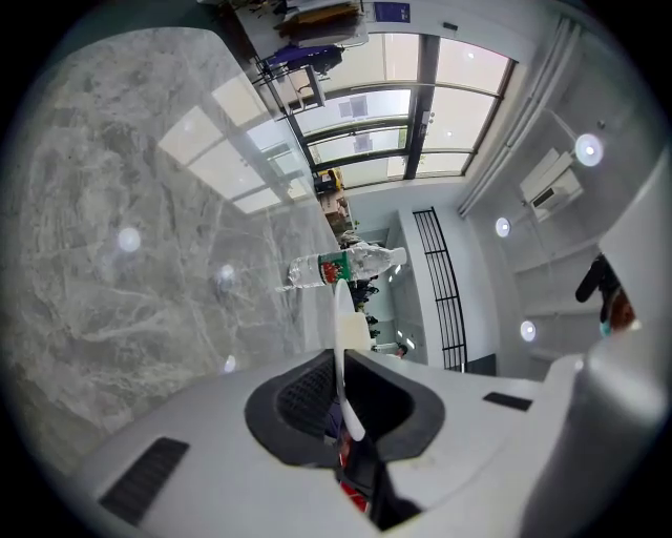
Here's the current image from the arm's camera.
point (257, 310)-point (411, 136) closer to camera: point (257, 310)
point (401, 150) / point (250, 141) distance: 4.33 m
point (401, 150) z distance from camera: 3.18 m
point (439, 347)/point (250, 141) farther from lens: point (439, 347)
